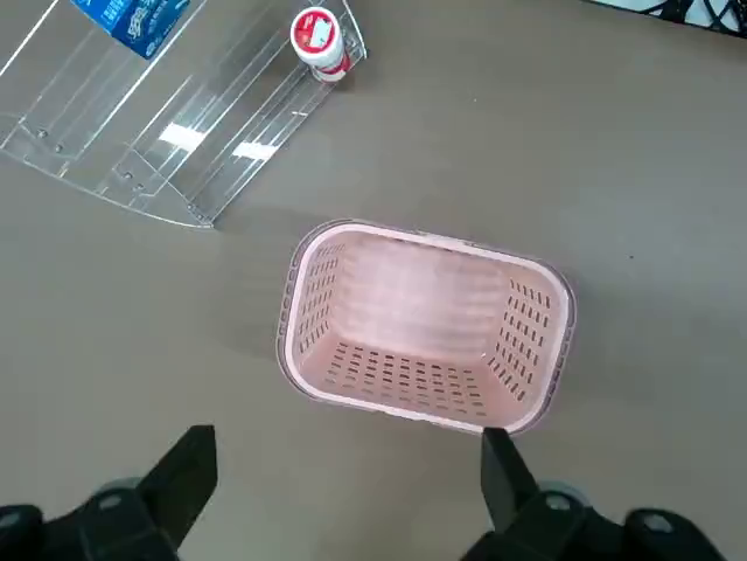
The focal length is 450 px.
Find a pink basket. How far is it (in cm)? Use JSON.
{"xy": [418, 326], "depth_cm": 64.7}
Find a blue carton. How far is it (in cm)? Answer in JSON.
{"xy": [141, 23], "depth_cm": 38.2}
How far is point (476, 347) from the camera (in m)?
0.648
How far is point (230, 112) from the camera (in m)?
0.612
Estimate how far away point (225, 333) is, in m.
0.666
